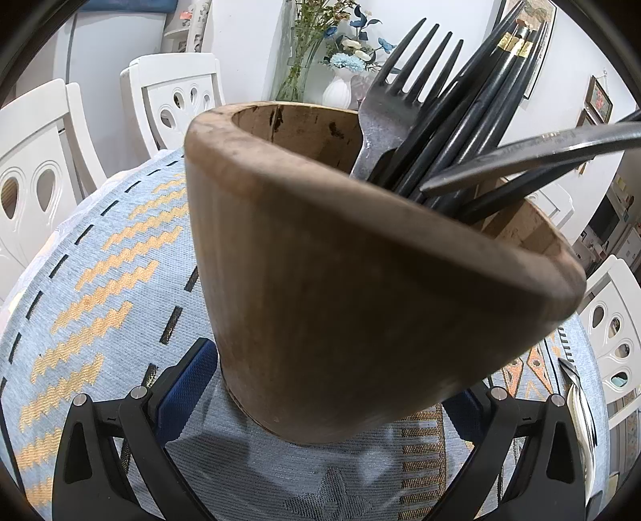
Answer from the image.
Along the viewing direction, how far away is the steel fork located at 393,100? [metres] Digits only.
0.068
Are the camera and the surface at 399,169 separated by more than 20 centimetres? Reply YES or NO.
NO.
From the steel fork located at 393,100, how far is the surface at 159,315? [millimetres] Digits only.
164
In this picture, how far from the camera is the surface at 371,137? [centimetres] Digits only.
7.2
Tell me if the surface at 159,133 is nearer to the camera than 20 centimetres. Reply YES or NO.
NO.
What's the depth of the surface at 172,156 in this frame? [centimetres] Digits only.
26.8
